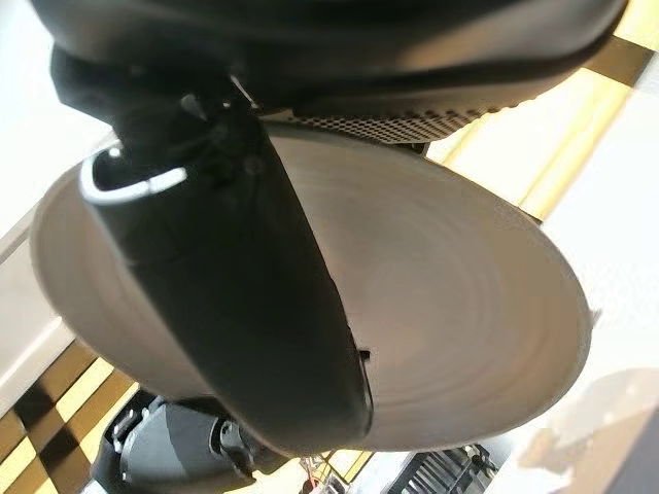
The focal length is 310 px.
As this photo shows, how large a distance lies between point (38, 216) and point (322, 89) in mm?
111

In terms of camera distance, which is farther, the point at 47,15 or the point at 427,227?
the point at 427,227

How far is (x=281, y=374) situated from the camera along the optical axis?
0.07 meters

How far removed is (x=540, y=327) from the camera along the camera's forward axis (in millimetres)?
130

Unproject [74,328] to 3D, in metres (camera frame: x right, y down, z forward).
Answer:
(-0.116, 0.032, 0.142)

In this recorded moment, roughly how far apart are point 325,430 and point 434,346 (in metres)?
0.09

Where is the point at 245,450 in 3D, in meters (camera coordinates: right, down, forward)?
(-0.037, 0.086, 0.141)

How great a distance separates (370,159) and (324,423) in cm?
7.2

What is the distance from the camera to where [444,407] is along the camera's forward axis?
6.91 inches

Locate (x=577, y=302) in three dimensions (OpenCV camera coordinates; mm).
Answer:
(90, 16, 113)

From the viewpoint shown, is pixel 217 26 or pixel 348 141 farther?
pixel 348 141

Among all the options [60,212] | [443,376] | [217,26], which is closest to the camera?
[217,26]

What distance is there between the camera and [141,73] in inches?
1.91

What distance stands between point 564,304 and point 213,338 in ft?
0.41

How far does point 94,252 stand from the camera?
119 mm

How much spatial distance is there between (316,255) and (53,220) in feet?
0.32

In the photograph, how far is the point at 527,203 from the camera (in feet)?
3.00

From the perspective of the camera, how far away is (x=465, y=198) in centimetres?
9.4

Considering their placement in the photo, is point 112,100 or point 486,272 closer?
point 112,100

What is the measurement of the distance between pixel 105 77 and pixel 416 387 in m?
0.19

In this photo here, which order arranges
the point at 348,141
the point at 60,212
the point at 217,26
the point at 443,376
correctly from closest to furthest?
the point at 217,26, the point at 348,141, the point at 60,212, the point at 443,376

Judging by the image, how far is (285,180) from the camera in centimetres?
6.2

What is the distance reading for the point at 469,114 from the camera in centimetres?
6.4
